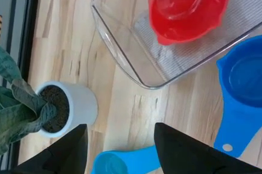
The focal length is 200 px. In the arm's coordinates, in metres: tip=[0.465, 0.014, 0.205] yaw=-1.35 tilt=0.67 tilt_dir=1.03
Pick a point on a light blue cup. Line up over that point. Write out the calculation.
Light blue cup: pixel (115, 168)
Going straight down, the gripper lands at: (179, 122)
Gap right in the picture: about -0.103 m
Gap up in the picture: about -0.077 m
Picture right, in the arm's axes = (cos(yaw), sin(yaw)) = (cos(-1.35), sin(-1.35)) = (0.219, -0.976)
Picture up, in the arm's axes = (-sin(yaw), cos(yaw)) = (0.976, 0.219)
Move = gap right * picture right + gap up * picture up = -0.103 * (0.219, -0.976) + (-0.077) * (0.976, 0.219) = (-0.098, 0.084) m
New position = tip + move = (0.465, 0.014) + (-0.098, 0.084) = (0.367, 0.098) m
Distance to move = sqrt((-0.098)^2 + 0.084^2) = 0.129 m
Lined up before the move (within 0.02 m)? 0.129 >= 0.02, so no
